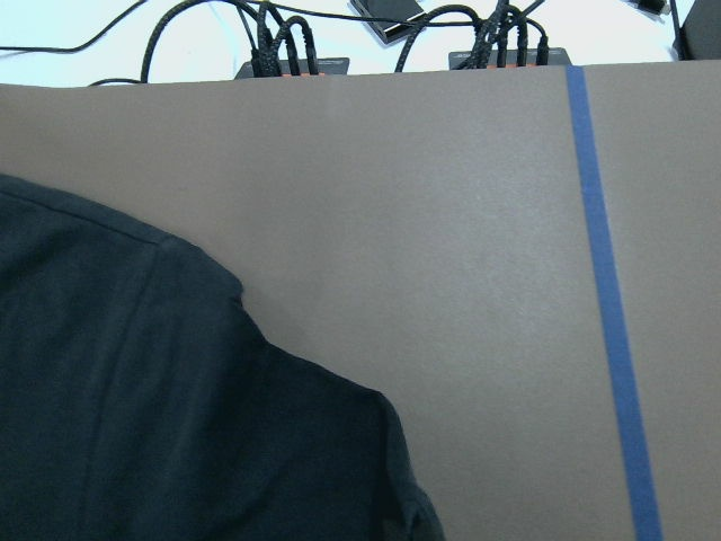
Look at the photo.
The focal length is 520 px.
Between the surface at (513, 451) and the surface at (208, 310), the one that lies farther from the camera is the surface at (208, 310).
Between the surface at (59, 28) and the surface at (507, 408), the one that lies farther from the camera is the surface at (59, 28).
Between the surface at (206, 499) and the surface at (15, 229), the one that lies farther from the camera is the surface at (15, 229).
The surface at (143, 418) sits 0.231 m from the camera.
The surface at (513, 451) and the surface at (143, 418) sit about 0.160 m from each other.
